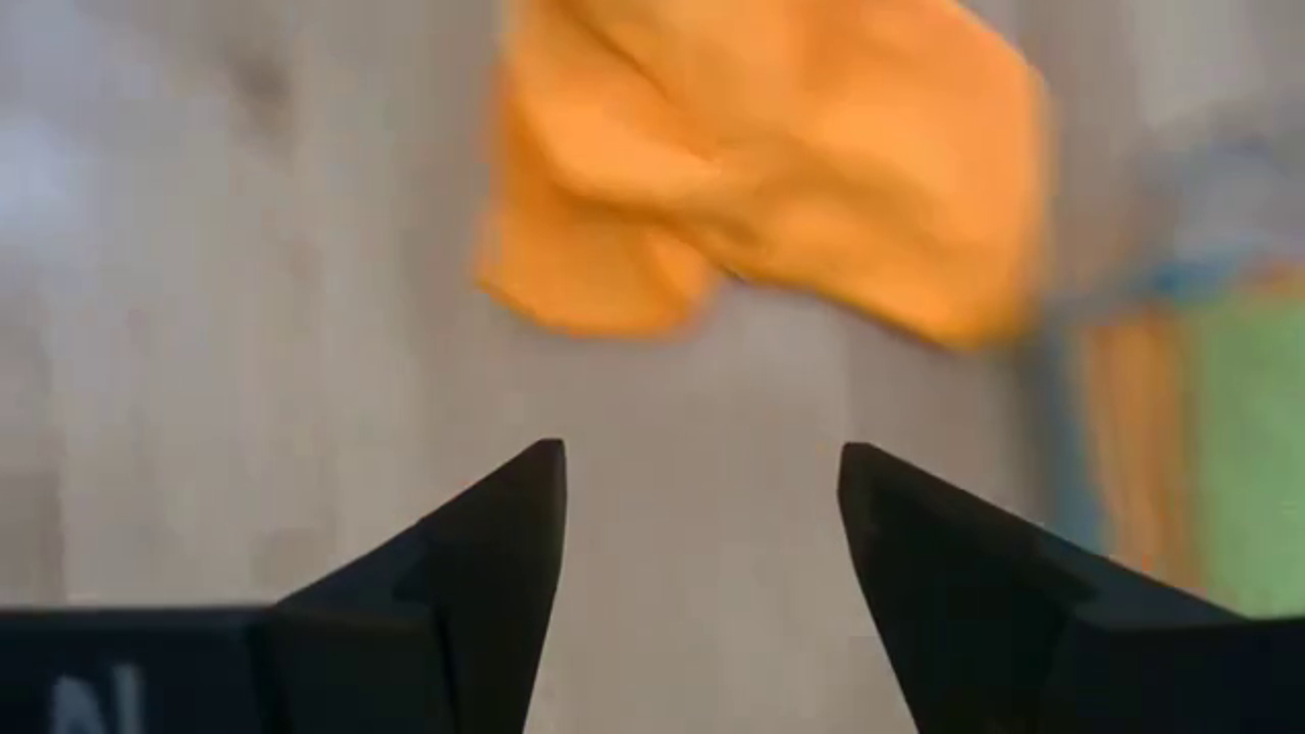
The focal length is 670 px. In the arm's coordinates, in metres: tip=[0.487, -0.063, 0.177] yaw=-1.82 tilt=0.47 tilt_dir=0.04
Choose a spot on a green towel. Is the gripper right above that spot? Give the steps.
Green towel: at (1244, 327)
Spot straight below the gripper: (740, 449)
Gap right in the image ~ 0.147 m
Gap up in the image ~ 0.038 m
Image right, in the arm's axes = (cos(yaw), sin(yaw)) = (cos(-1.82), sin(-1.82)) = (-0.247, -0.969)
Image up, in the arm's axes = (-sin(yaw), cos(yaw)) = (0.969, -0.247)
Move = gap right * image right + gap up * image up = 0.147 * (-0.247, -0.969) + 0.038 * (0.969, -0.247) = (0.001, -0.152) m
New position = tip + move = (0.487, -0.063) + (0.001, -0.152) = (0.488, -0.215) m
Distance to move = sqrt(0.001**2 + (-0.152)**2) = 0.152 m
Lined up (within 0.02 m)? 0.152 >= 0.02, so no
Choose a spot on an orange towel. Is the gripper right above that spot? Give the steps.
Orange towel: at (777, 141)
Spot straight below the gripper: (740, 449)
Gap right in the image ~ 0.017 m
Gap up in the image ~ 0.123 m
Image right, in the arm's axes = (cos(yaw), sin(yaw)) = (cos(-1.82), sin(-1.82)) = (-0.247, -0.969)
Image up, in the arm's axes = (-sin(yaw), cos(yaw)) = (0.969, -0.247)
Move = gap right * image right + gap up * image up = 0.017 * (-0.247, -0.969) + 0.123 * (0.969, -0.247) = (0.115, -0.047) m
New position = tip + move = (0.487, -0.063) + (0.115, -0.047) = (0.602, -0.110) m
Distance to move = sqrt(0.115**2 + (-0.047)**2) = 0.124 m
Lined up (within 0.02 m)? 0.124 >= 0.02, so no
